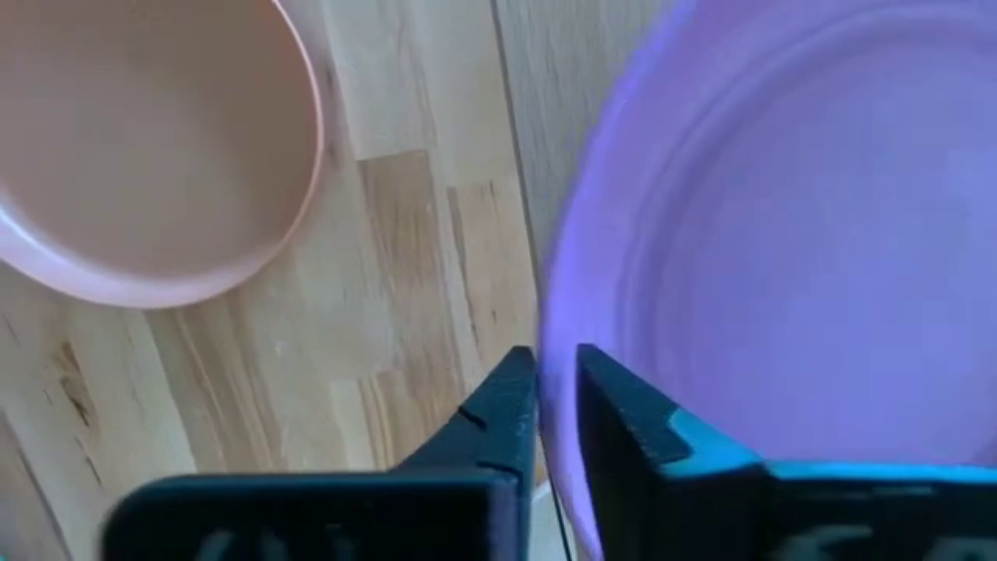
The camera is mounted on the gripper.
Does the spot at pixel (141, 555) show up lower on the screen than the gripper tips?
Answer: Yes.
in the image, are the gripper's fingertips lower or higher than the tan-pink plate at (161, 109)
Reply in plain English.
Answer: In the image, the gripper's fingertips appear lower than the tan-pink plate at (161, 109).
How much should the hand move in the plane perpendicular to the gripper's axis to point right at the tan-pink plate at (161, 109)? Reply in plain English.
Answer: The offset is 187 mm left and 48 mm up.
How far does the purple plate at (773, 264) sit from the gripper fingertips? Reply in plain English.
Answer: Something like 70 mm.
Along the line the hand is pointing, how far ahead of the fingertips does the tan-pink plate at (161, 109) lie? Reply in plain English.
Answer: Looks like 173 mm.
